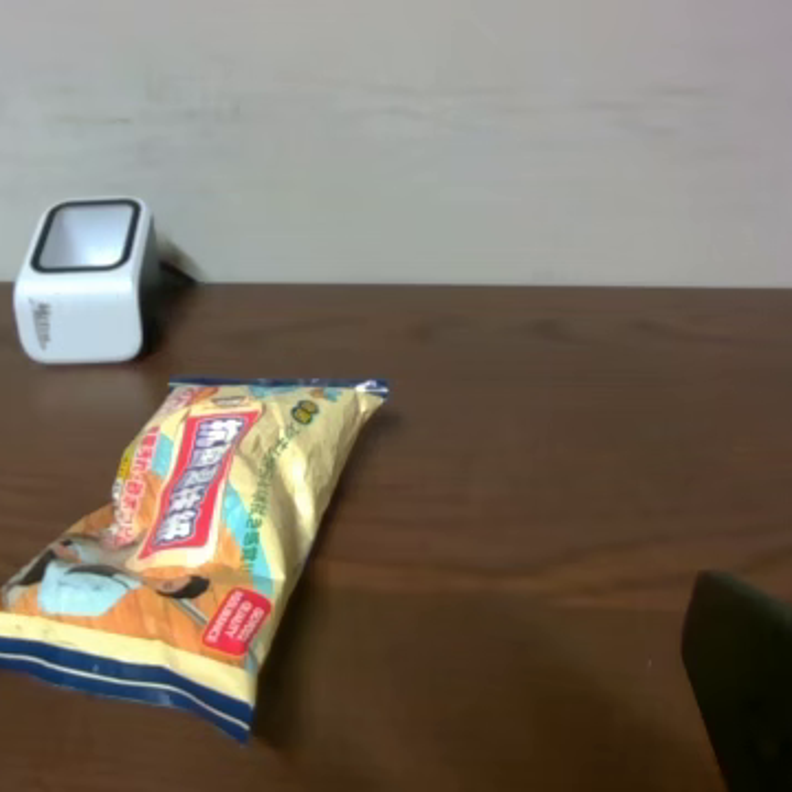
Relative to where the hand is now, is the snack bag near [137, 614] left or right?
Left.

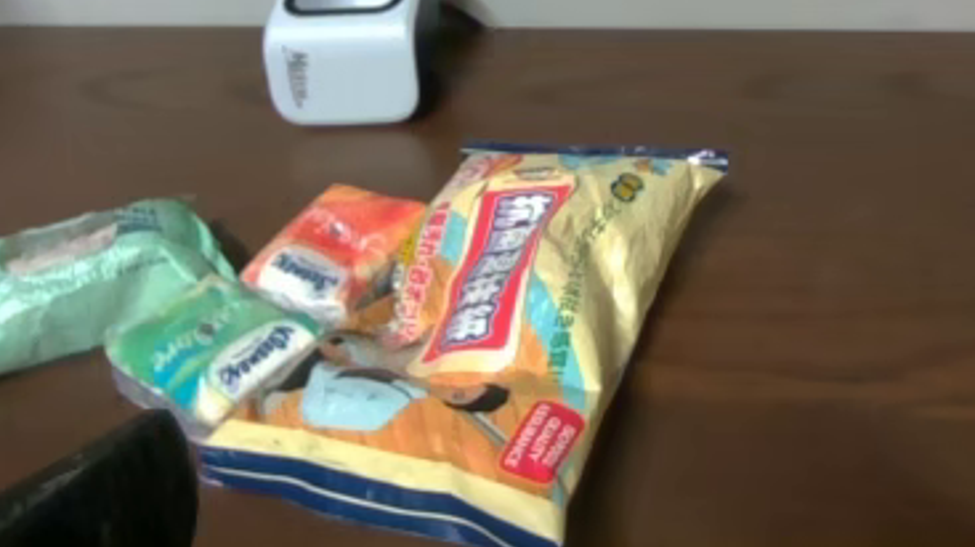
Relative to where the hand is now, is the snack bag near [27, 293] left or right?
Left.

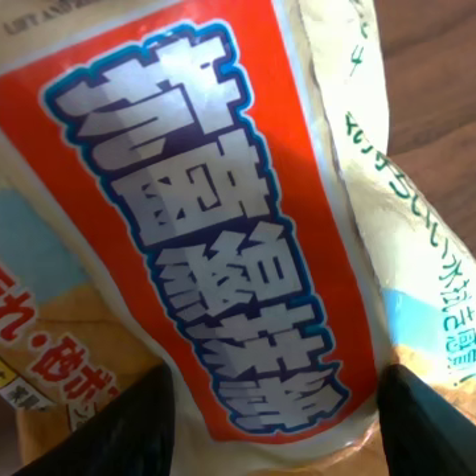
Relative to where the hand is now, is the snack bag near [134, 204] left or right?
Left.

